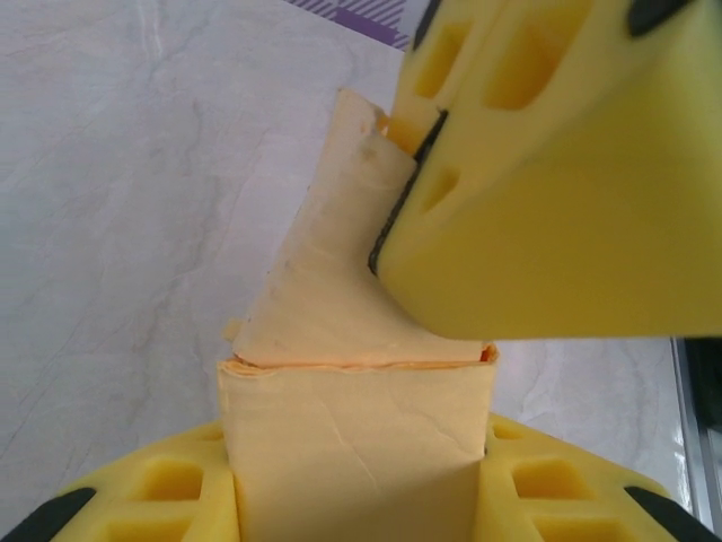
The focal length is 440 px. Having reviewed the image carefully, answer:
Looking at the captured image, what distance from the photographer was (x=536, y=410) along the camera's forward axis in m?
0.300

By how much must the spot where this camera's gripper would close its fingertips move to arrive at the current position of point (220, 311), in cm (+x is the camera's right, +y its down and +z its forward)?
(-8.8, -1.0, 19.4)

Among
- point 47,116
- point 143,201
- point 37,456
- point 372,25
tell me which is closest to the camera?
point 37,456

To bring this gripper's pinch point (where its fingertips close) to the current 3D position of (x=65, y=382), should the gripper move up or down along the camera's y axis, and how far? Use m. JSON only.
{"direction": "down", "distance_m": 0.025}

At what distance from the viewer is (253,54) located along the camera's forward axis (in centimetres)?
46.5

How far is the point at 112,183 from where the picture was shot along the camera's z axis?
0.325 m

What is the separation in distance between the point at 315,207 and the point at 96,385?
0.242 metres

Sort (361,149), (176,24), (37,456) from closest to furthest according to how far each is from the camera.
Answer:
(361,149) → (37,456) → (176,24)

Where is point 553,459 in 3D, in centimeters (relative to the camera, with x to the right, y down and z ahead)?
(3.1, 2.9, 6.8)

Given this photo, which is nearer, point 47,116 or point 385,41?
point 47,116

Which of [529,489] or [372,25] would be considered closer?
[529,489]

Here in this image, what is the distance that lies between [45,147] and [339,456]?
372 mm

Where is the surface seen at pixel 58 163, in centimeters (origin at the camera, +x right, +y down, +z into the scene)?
(-21.9, -8.1, 32.5)

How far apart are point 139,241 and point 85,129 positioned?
0.124m

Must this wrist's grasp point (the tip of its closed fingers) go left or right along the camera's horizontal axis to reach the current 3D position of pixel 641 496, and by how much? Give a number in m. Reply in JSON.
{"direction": "right", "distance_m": 0.038}

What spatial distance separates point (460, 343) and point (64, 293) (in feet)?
0.926

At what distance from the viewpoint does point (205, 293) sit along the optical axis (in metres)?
0.292

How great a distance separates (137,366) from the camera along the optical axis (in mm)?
255

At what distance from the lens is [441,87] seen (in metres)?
0.061

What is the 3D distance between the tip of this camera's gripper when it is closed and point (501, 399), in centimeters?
23.4

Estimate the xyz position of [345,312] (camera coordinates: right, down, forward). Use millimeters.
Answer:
(-1, 5, 61)

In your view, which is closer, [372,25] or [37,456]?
[37,456]

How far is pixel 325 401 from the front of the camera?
63 mm

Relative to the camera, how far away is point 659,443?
1.009 feet

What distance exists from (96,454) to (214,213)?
6.93 inches

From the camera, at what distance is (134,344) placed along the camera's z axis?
262 mm

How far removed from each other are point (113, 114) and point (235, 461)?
0.386m
